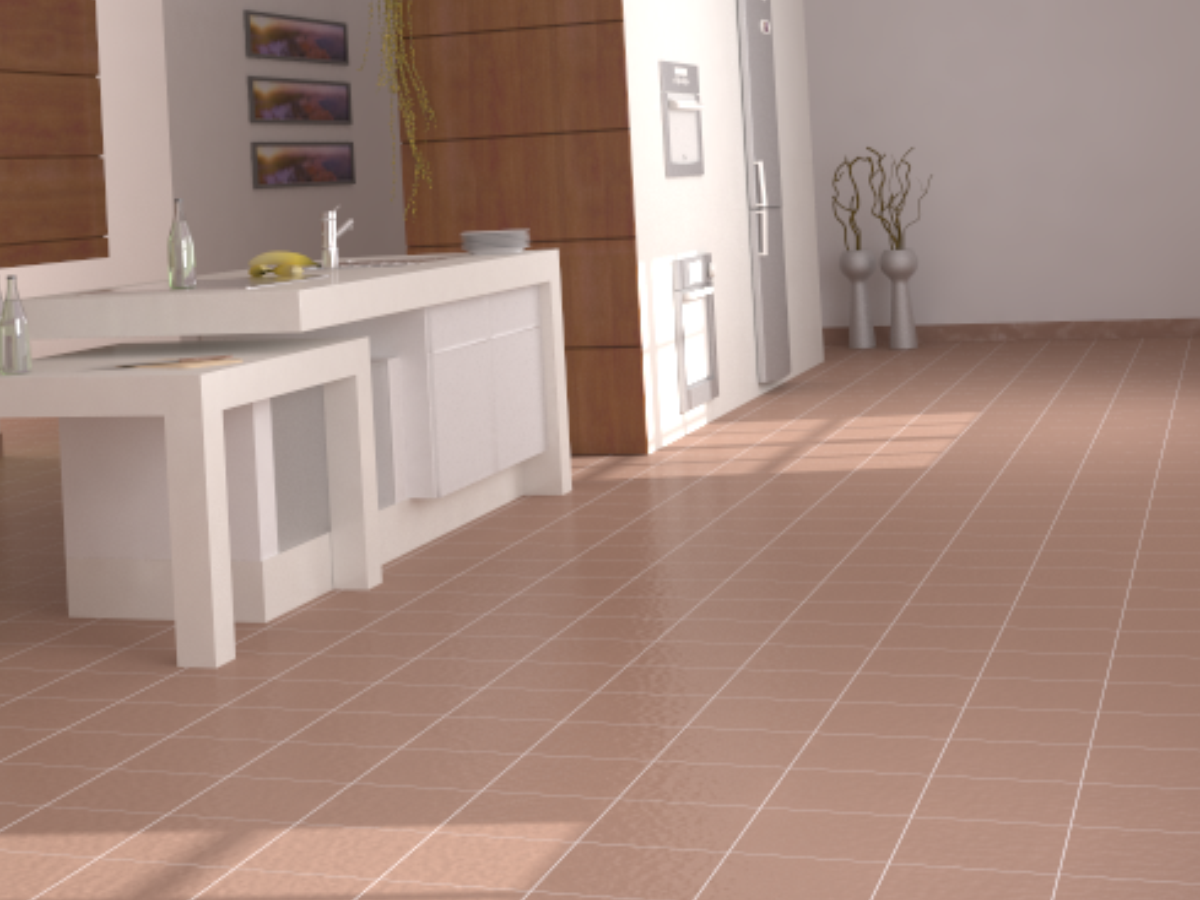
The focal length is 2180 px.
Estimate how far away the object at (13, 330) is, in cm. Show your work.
Endpoints: (14, 275), (17, 374)
Real span ≈ 23.2 cm
Apparent span = √((17 - 14)² + (374 - 275)²) = 99 px
Distance = focal length · real span / apparent span = 2180 · 23.2 / 99 = 510.9 cm
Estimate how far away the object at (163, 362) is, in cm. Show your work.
Endpoints: (104, 365), (240, 359)
Real span ≈ 31.9 cm
Apparent span = √((240 - 104)² + (365 - 359)²) = 136 px
Distance = focal length · real span / apparent span = 2180 · 31.9 / 136 = 511.3 cm
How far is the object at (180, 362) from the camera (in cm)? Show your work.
Endpoints: (119, 368), (241, 359)
Real span ≈ 28.7 cm
Apparent span = √((241 - 119)² + (368 - 359)²) = 122 px
Distance = focal length · real span / apparent span = 2180 · 28.7 / 122 = 512.8 cm
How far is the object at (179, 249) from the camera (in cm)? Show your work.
Endpoints: (178, 199), (183, 288)
Real span ≈ 23.1 cm
Apparent span = √((183 - 178)² + (288 - 199)²) = 89 px
Distance = focal length · real span / apparent span = 2180 · 23.1 / 89 = 565.8 cm
